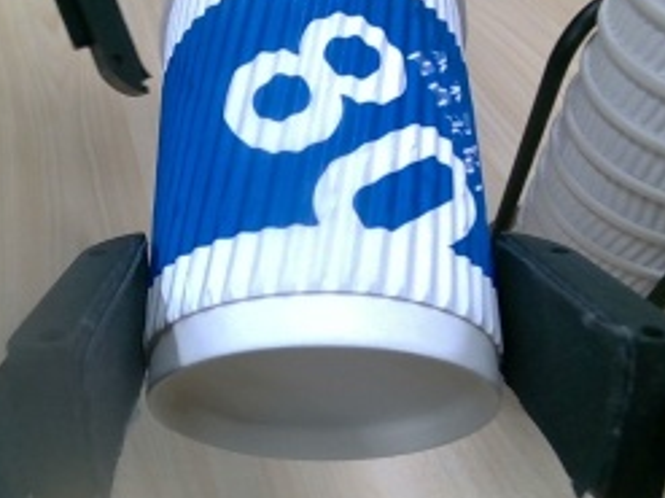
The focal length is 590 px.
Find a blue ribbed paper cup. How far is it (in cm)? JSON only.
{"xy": [321, 313], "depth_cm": 7.0}
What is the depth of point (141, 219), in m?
0.309
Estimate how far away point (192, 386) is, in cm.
8.2
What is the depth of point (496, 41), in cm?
38.3
